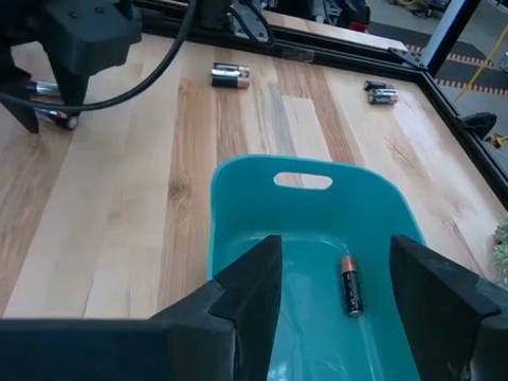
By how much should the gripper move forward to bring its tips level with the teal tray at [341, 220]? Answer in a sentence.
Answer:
In the pointing direction, the distance still to close between the jaws and the teal tray at [341, 220] is 17.8 centimeters.
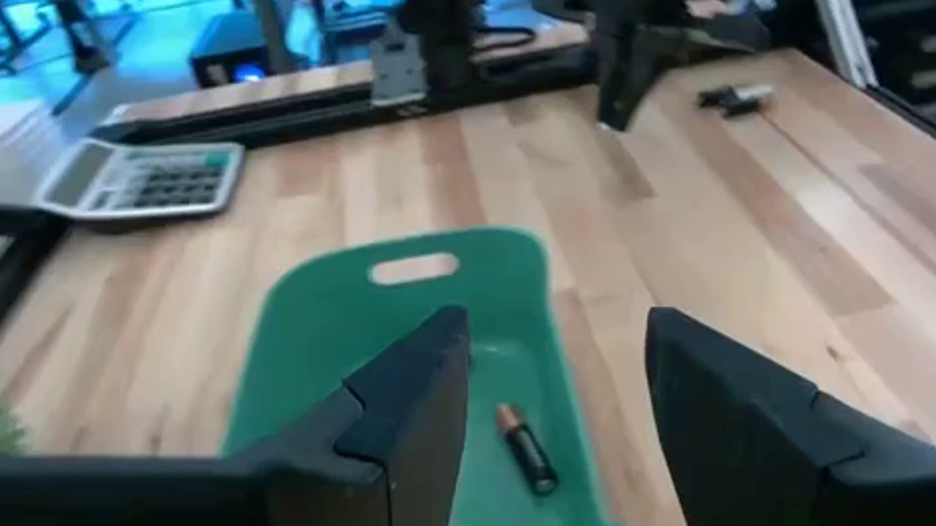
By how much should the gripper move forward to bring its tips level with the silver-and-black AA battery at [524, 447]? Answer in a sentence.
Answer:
In the pointing direction, the distance still to close between the jaws and the silver-and-black AA battery at [524, 447] is 16.0 centimeters.
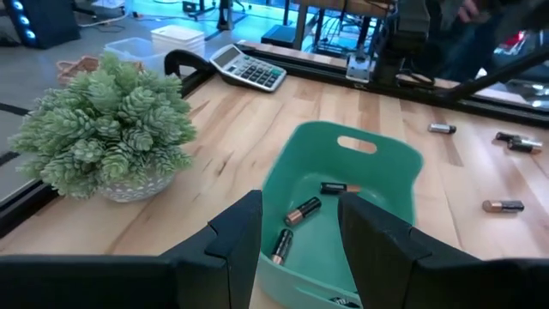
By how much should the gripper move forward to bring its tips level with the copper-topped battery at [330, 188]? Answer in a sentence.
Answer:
In the pointing direction, the distance still to close between the jaws and the copper-topped battery at [330, 188] is 21.4 centimeters.
